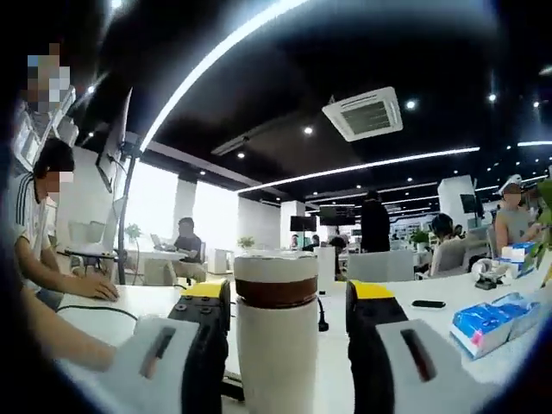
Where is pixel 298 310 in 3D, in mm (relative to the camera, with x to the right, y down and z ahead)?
(8, 64, 93)

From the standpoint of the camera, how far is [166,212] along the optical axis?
363.3cm

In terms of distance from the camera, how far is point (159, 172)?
3.640 metres

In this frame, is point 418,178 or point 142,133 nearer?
point 142,133

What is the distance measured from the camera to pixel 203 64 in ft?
4.272

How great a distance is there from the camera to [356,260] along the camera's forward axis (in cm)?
105.6

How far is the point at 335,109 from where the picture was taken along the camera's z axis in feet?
6.859

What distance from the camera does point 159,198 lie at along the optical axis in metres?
3.525

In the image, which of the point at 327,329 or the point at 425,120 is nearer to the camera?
the point at 327,329

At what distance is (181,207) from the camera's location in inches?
160.03

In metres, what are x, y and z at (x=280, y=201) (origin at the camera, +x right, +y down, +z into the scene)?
(-0.172, -0.009, 6.676)

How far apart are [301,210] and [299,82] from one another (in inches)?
184.16

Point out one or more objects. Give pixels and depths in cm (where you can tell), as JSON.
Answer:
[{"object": "lid", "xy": [276, 278], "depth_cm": 9.5}, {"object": "table", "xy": [432, 323]}, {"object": "phone", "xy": [428, 303]}, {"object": "cup", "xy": [276, 344], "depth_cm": 8.2}]

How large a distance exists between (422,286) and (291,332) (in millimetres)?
829

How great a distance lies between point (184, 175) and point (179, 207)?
2.936ft

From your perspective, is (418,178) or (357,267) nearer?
(357,267)

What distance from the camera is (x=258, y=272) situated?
0.320ft

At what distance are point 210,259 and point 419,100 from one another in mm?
5236
